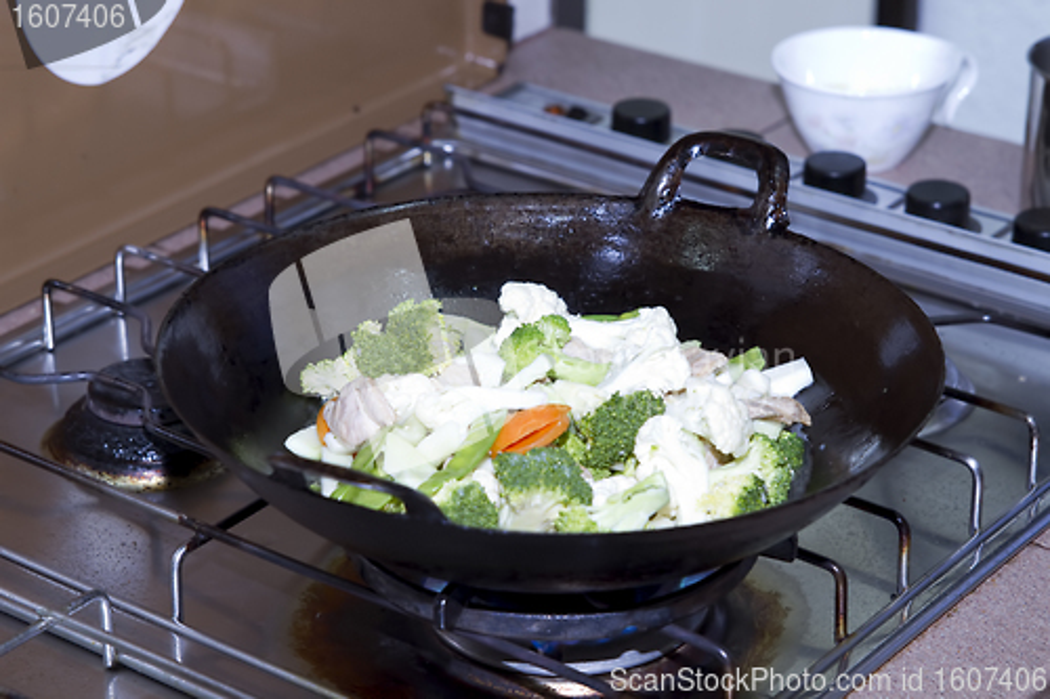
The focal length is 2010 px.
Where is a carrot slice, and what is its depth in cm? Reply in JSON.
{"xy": [532, 429], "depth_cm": 86.0}
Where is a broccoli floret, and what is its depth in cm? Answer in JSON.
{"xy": [551, 347], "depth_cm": 91.4}
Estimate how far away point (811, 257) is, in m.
0.940
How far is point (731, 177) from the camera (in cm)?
119.9
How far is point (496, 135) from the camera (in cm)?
129.5
